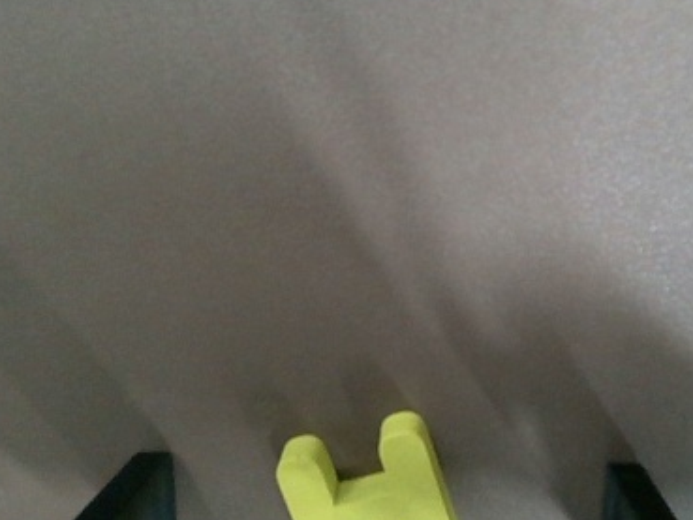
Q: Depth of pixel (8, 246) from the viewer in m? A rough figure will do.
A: 0.14 metres.
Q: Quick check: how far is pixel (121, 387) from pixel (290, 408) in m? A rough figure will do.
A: 0.03 metres.
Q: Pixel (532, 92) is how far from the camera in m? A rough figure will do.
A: 0.12 metres.
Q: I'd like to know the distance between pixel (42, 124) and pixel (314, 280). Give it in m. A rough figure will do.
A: 0.06 metres.
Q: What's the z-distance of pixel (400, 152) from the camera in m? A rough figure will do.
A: 0.13 metres.
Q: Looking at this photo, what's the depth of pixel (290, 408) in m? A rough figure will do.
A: 0.15 metres.
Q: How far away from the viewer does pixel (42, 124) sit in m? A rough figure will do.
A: 0.14 metres.
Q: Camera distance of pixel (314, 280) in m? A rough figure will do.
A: 0.14 metres.
